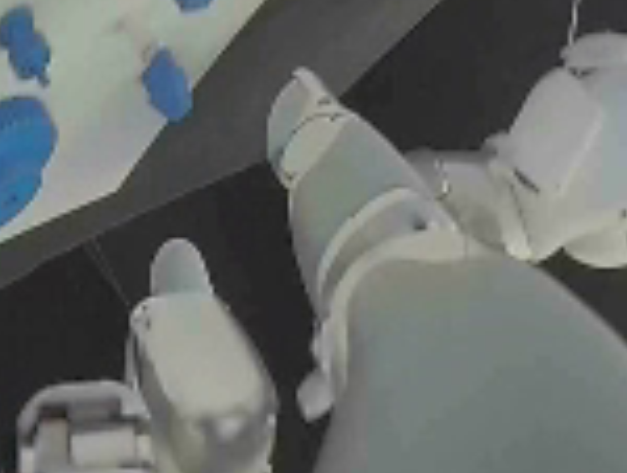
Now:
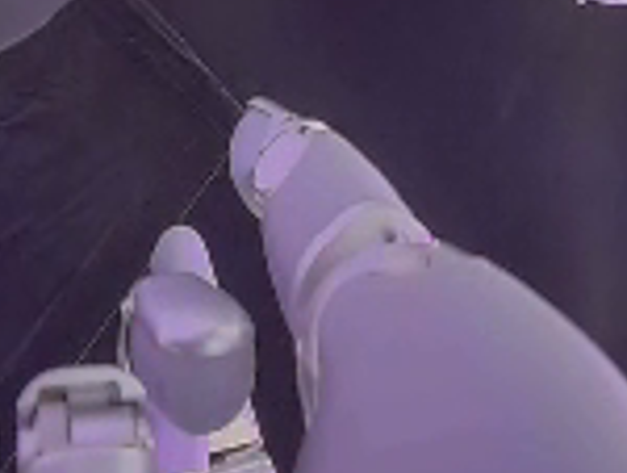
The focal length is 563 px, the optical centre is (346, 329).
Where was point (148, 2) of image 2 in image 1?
hidden
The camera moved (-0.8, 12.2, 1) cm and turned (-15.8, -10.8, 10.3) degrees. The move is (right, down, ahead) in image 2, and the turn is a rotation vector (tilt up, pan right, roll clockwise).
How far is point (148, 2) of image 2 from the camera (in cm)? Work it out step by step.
In image 1: hidden, so can't triangulate
Depth by eye ≈ 87.6 cm
